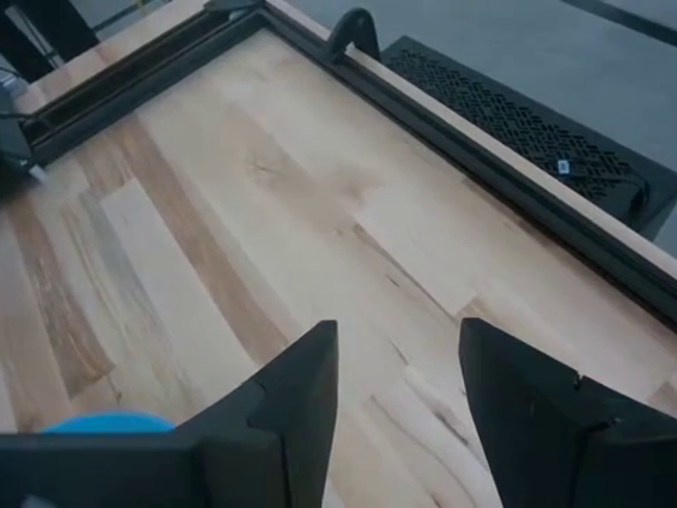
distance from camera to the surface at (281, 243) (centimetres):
39
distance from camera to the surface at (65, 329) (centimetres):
40
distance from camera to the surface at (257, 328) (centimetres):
35
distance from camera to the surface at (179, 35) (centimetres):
57
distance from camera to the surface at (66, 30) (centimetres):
83
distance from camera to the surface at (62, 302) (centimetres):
41
